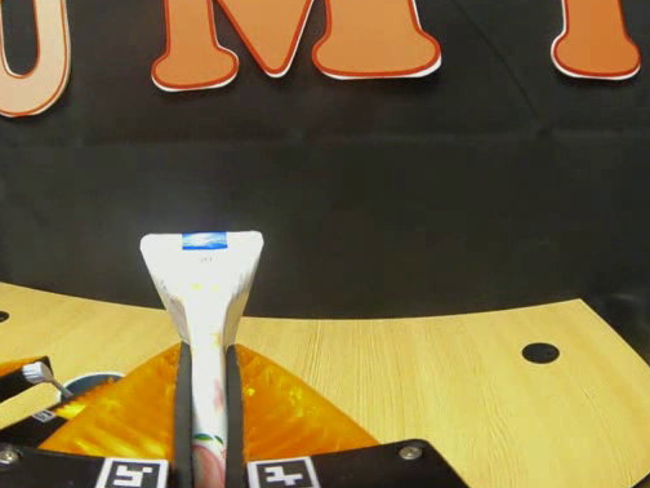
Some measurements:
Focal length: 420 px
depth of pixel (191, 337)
roughly 132 mm

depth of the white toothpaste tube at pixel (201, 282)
roughly 147 mm

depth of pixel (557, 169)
roughly 467 mm

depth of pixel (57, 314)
roughly 579 mm

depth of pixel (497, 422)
roughly 376 mm

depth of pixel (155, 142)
roughly 497 mm

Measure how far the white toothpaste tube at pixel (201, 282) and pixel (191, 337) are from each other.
roughly 25 mm

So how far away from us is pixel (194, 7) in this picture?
roughly 400 mm

